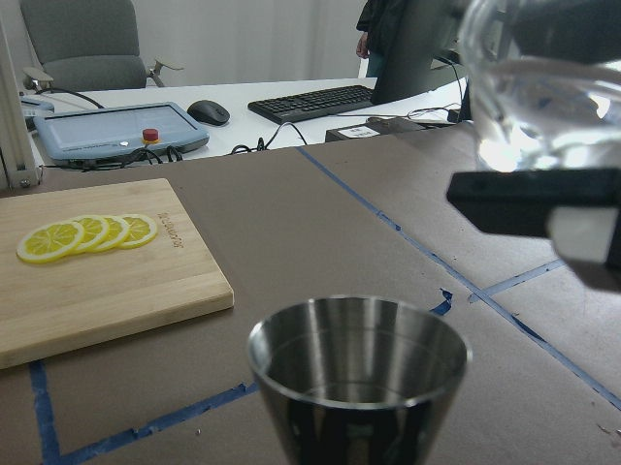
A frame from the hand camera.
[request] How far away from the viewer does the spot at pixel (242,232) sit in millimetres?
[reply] 514 mm.
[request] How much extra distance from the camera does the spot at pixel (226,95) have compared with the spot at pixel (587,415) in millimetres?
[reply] 898 mm.
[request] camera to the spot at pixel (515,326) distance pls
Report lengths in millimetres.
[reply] 432 mm.
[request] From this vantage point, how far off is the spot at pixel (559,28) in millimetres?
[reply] 168 mm.
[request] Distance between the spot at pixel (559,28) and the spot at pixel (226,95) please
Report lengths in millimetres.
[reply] 1173 mm.
